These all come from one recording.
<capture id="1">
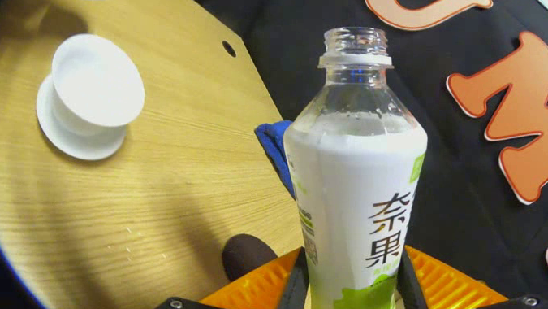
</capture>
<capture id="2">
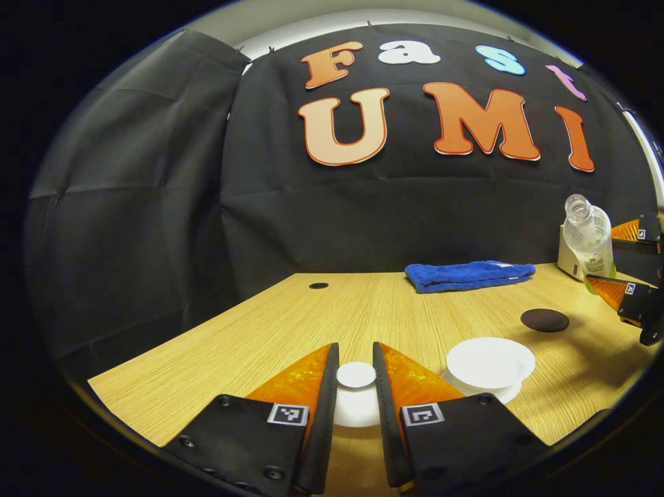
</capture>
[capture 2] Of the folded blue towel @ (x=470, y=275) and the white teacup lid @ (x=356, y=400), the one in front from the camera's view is the white teacup lid.
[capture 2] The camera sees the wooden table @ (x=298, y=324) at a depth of 0.390 metres.
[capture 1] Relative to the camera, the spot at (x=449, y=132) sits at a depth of 0.397 metres.
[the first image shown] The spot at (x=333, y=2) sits 0.519 metres from the camera.
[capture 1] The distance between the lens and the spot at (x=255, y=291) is 0.106 metres.
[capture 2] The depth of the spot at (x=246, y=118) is 0.662 metres.
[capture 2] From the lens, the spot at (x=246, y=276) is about 0.777 metres away.
